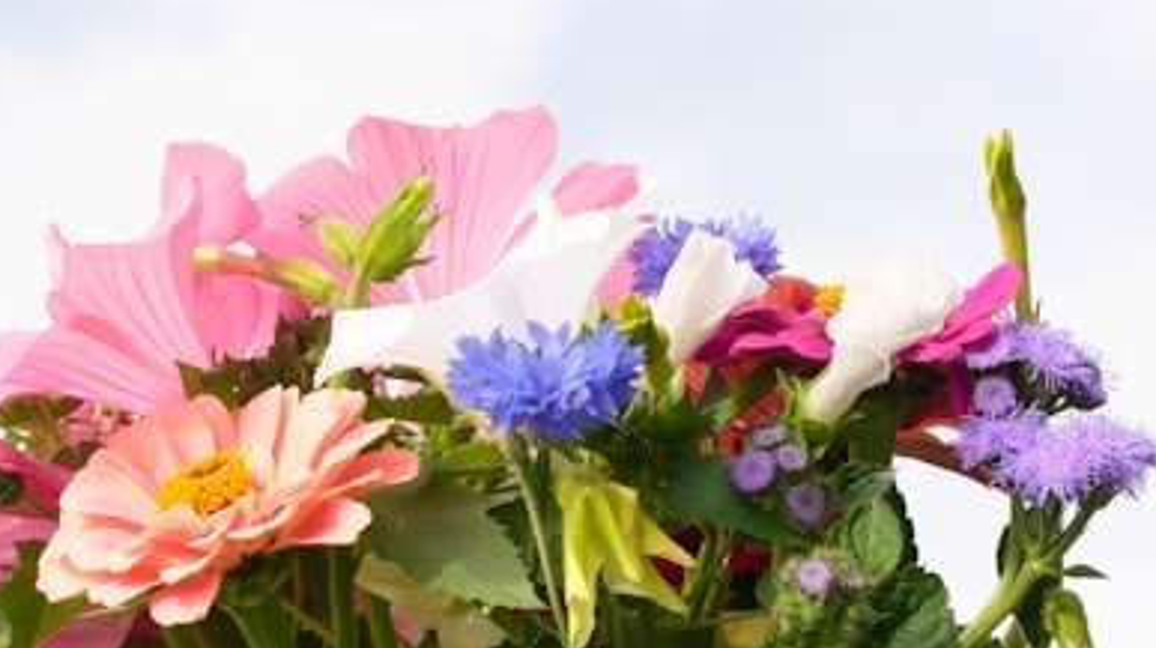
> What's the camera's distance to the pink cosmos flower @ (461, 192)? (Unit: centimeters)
Approx. 82.9 cm
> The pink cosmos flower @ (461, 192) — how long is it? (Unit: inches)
Approx. 2.9 in
